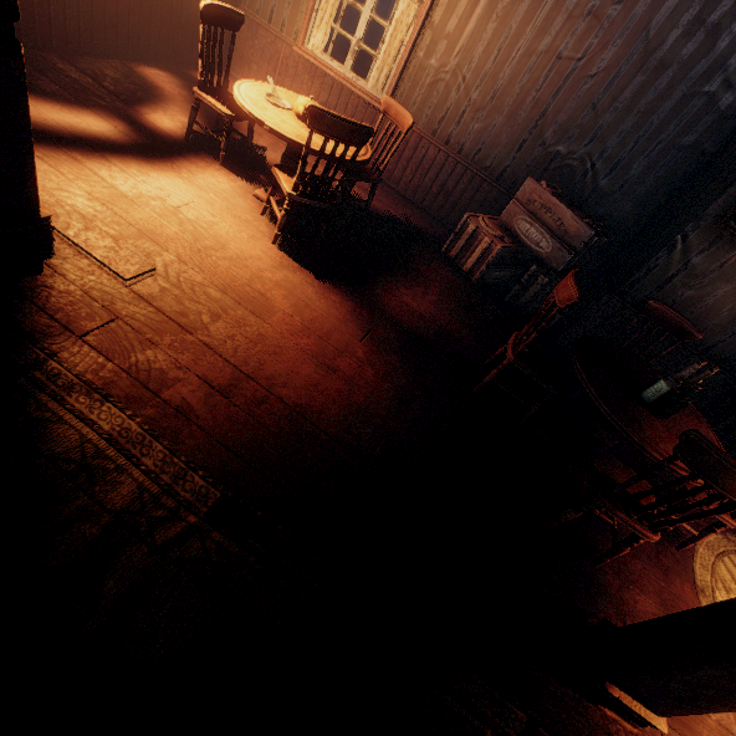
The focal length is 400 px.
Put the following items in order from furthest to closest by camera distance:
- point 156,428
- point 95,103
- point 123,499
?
point 95,103, point 156,428, point 123,499

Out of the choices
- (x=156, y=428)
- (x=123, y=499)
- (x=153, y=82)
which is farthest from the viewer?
(x=153, y=82)

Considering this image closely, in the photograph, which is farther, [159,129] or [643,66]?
[643,66]

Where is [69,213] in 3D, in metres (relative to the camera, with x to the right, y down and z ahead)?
(-2.11, -1.09, 2.78)

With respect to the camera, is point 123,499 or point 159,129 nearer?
point 123,499

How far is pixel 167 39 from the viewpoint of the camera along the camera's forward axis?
5.15 metres

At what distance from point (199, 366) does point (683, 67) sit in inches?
230

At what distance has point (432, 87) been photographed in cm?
534

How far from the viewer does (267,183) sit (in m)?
4.32

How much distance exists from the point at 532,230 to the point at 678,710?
443 cm

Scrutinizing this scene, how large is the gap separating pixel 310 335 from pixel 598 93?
464cm

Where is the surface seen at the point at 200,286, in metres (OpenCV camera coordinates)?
(-1.23, -0.60, 2.92)

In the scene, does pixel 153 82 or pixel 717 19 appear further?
pixel 153 82

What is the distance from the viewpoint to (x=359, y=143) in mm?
3213

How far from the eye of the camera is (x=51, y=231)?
2.63 m

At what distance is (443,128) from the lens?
553cm

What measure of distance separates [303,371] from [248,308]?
67 cm

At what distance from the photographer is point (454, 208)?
5963 millimetres

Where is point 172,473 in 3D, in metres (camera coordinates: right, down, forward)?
(-0.97, 0.52, 1.96)

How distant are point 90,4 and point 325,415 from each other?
5.20 meters

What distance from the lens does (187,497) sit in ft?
6.28

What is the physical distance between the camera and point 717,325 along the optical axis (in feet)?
14.2

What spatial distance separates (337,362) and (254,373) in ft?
2.21
